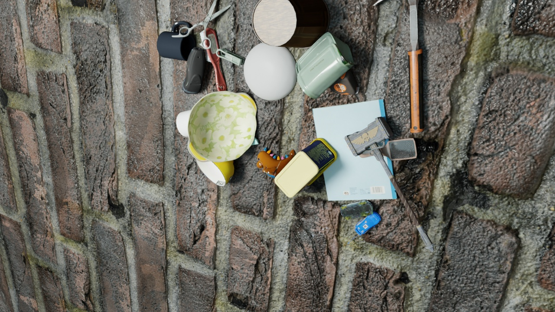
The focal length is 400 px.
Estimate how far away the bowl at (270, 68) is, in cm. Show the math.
Endpoints: (269, 45), (269, 100)
Real span ≈ 14.0 cm
Span in pixels = 100 - 45 = 55 px
Distance from the camera = focal length × real span / span in pixels = 400 × 14.0 / 55 = 101.8 cm
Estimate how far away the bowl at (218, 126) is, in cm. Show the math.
Endpoints: (221, 91), (221, 161)
Real span ≈ 18.9 cm
Span in pixels = 161 - 91 = 70 px
Distance from the camera = focal length × real span / span in pixels = 400 × 18.9 / 70 = 108.0 cm
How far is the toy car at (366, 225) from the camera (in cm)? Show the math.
Endpoints: (355, 231), (379, 214)
Real span ≈ 7.5 cm
Span in pixels = √((379 - 355)² + (231 - 214)²) = 29 px
Distance from the camera = focal length × real span / span in pixels = 400 × 7.5 / 29 = 103.4 cm
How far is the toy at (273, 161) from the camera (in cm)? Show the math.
Endpoints: (293, 149), (269, 176)
Real span ≈ 9.8 cm
Span in pixels = √((293 - 269)² + (176 - 149)²) = 36 px
Distance from the camera = focal length × real span / span in pixels = 400 × 9.8 / 36 = 108.9 cm
